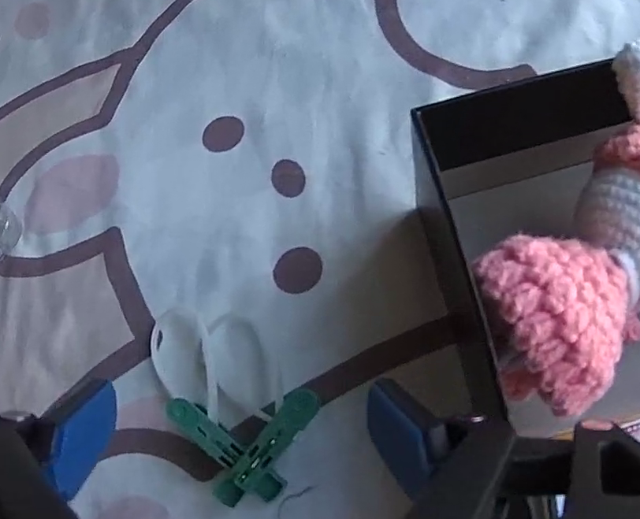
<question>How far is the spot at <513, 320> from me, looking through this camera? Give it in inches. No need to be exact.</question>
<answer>6 in.</answer>
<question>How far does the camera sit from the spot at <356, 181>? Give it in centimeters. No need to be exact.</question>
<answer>25 cm.</answer>
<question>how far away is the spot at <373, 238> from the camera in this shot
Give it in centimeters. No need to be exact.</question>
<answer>24 cm.</answer>
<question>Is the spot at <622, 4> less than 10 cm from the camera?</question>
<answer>No.</answer>
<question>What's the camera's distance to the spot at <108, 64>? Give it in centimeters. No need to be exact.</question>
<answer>32 cm.</answer>
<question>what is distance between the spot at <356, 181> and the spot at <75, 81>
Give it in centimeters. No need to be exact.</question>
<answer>19 cm.</answer>
